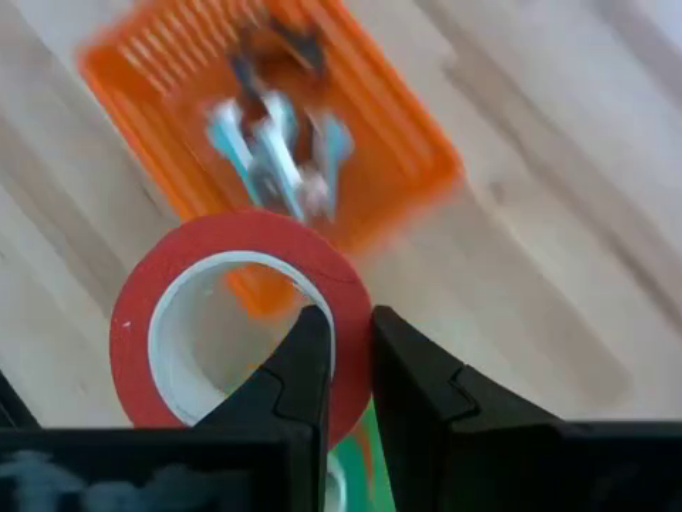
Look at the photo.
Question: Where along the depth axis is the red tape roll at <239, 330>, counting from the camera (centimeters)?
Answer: The distance between the lens and the red tape roll at <239, 330> is 26.5 cm.

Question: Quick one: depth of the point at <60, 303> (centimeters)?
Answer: Relative to the camera, the point at <60, 303> sits at a depth of 27.2 cm.

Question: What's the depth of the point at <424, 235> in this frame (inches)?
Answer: The camera sees the point at <424, 235> at a depth of 10.6 in.

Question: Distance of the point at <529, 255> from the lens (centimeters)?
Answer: The point at <529, 255> has a depth from the camera of 26.7 cm.

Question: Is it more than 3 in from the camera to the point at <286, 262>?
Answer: Yes

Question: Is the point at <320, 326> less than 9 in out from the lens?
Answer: Yes

